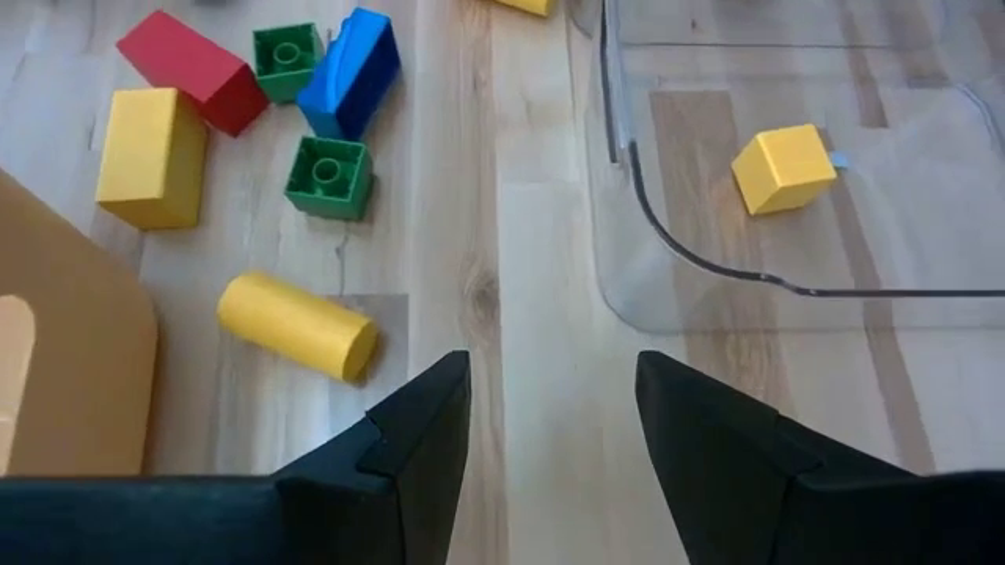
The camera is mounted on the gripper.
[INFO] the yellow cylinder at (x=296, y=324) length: 7 centimeters.
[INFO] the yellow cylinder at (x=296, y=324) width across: 3 centimeters.
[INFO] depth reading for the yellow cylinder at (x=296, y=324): 22 centimeters.
